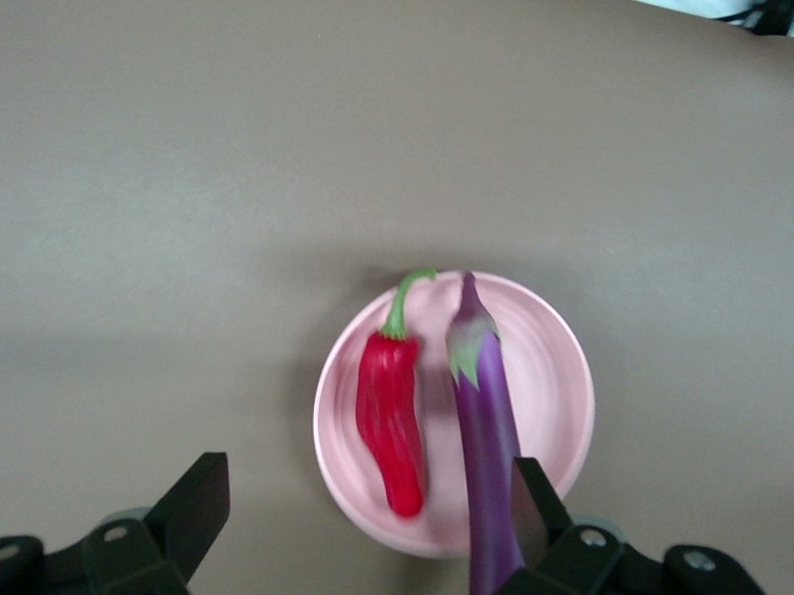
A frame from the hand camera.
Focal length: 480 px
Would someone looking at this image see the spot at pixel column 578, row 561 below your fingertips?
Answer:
Yes.
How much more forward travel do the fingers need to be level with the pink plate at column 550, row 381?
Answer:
Estimated 19.0 cm.
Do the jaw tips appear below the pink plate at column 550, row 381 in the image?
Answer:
Yes.
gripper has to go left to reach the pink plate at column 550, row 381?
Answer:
No.
